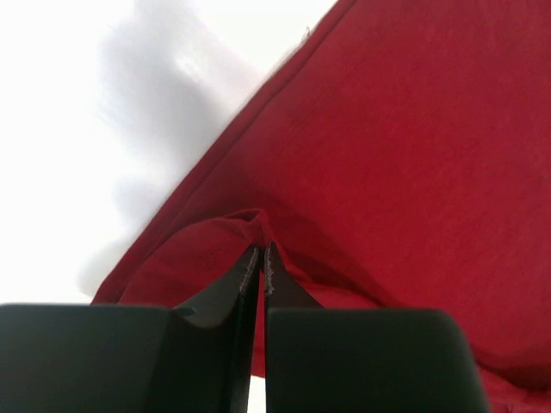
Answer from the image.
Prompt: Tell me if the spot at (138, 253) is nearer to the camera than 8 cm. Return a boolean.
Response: false

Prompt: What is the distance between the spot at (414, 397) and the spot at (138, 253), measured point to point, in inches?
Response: 6.6 in

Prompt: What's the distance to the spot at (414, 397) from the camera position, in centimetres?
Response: 2.9 cm

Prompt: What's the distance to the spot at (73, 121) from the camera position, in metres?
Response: 0.140 m

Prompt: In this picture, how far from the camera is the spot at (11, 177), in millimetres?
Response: 141 mm

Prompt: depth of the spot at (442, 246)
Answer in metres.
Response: 0.260 m

